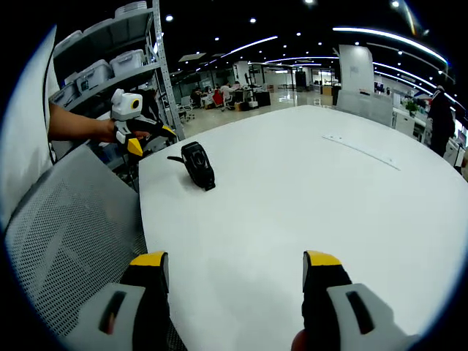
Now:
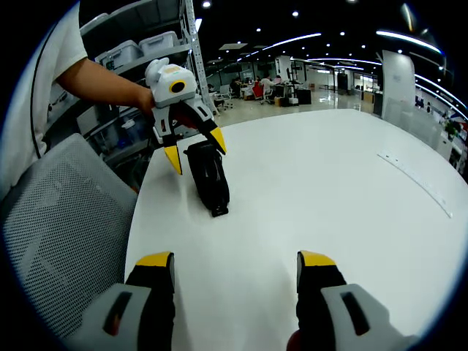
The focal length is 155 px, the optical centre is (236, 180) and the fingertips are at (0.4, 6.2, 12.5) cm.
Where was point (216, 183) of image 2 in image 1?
[206, 169]
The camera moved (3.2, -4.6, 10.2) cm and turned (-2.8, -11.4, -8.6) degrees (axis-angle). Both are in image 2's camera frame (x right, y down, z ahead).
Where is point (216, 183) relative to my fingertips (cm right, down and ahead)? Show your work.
In image 1: (206, 169)
Lens distortion: too large to triangulate
Depth by eye: about 20.7 cm
Right of the camera = (x - centre x) * depth / focal length = (216 - 236) * 20.7 / 155 = -2.7 cm
Down from the camera = (y - centre y) * depth / focal length = (183 - 180) * 20.7 / 155 = 0.4 cm
From the fingertips = (right, down, depth) - fingertips = (-2.7, 0.4, 20.7) - (0.4, 6.2, 12.5) = (-3.1, -5.8, 8.2) cm
If I closed now, would that point be between the fingertips? no
